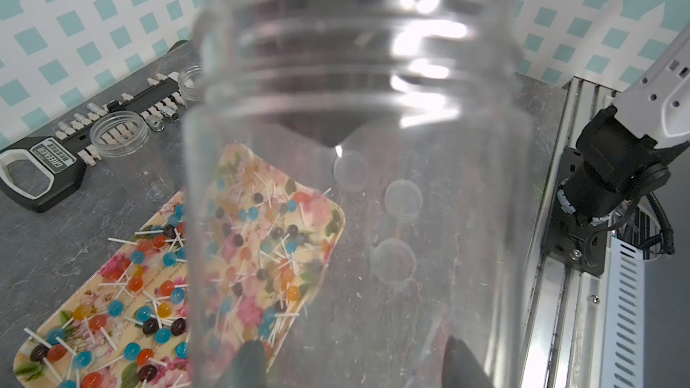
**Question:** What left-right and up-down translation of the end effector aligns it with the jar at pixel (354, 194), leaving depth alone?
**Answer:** Right 0.1 cm, up 6.0 cm.

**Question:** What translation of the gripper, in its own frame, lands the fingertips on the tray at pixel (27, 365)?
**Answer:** Left 30.0 cm, down 19.7 cm, forward 13.4 cm.

